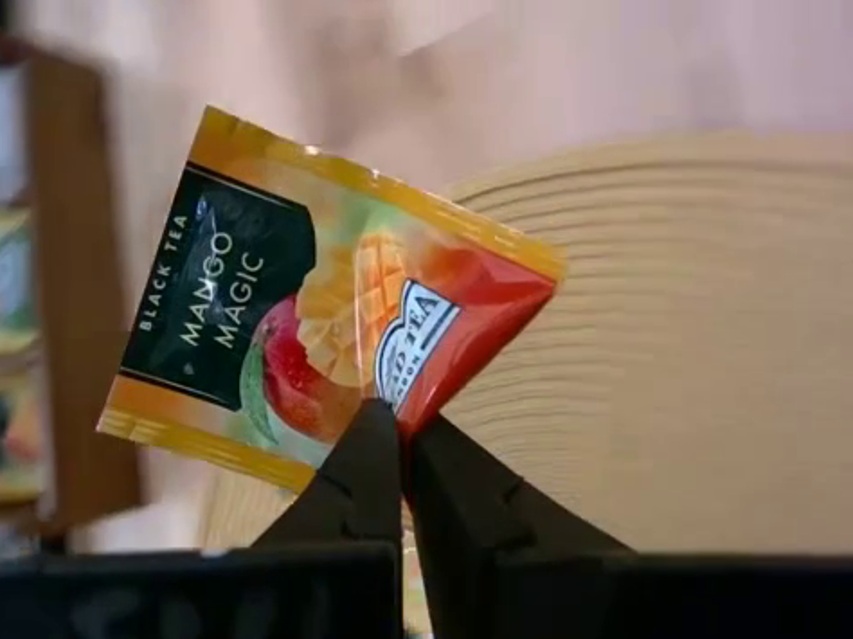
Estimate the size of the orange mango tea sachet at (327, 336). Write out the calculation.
Actual span ≈ 6.8 cm
Edges: (271, 482), (389, 179)
Apparent span = √((389 − 271)² + (482 − 179)²) = 325 px
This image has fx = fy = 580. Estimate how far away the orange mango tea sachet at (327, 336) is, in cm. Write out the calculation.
Distance from the camera = focal length × actual span / apparent span = 580 × 6.8 / 325 = 12.1 cm
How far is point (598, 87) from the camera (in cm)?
17.6
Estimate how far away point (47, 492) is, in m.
0.273
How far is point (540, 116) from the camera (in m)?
0.186
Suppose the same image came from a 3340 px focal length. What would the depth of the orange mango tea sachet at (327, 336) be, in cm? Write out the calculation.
Distance from the camera = focal length × actual span / apparent span = 3340 × 6.8 / 325 = 69.9 cm
